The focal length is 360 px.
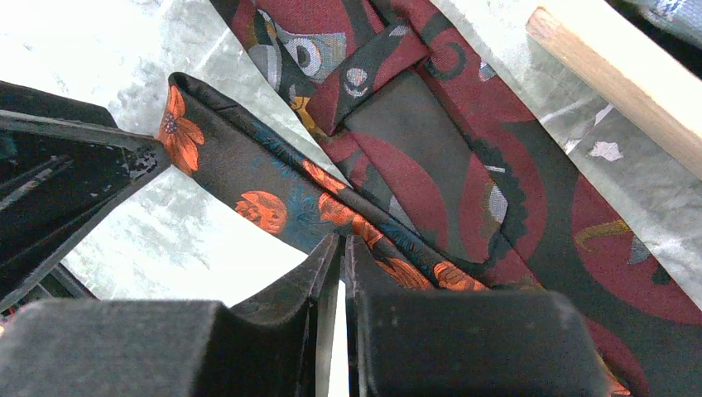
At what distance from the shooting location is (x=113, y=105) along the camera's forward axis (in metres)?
0.188

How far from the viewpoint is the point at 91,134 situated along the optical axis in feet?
0.406

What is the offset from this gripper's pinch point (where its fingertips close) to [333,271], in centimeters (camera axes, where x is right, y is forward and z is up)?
(-0.2, -2.7, -0.7)

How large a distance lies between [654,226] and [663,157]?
2.2 cm

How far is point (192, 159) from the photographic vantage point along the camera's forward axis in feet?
0.503

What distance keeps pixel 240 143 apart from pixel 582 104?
0.125 m

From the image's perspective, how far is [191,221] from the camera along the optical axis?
19.0 cm

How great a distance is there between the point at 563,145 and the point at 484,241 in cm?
4.1

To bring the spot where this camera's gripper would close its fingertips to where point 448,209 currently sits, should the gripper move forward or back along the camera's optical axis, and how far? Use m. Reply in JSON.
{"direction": "back", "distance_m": 0.023}

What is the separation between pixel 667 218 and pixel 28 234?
208mm

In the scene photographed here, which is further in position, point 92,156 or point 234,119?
point 234,119

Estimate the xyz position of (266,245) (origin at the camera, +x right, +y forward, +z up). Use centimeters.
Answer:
(-4.5, 17.6, -2.4)

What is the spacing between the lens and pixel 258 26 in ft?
0.448

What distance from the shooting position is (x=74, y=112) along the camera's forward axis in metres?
0.152

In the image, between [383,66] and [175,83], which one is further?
[175,83]

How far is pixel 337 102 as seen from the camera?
0.399ft

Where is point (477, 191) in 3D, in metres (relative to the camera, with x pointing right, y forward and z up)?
(0.040, 0.121, 0.002)

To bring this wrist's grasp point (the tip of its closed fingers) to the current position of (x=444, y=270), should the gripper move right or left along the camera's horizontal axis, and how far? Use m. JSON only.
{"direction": "right", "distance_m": 0.038}

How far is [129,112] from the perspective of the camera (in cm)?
18.5

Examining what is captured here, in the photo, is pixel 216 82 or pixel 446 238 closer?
pixel 446 238

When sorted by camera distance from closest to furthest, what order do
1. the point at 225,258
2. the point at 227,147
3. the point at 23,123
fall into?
the point at 23,123, the point at 227,147, the point at 225,258

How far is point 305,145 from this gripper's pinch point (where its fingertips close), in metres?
0.044

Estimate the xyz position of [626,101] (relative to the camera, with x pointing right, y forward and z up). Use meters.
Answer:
(0.066, 0.087, 0.023)

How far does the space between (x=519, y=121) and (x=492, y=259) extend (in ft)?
0.163

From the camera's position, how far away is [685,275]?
115mm

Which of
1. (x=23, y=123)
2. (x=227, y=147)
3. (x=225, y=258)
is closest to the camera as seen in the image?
(x=23, y=123)

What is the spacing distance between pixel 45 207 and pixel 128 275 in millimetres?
121
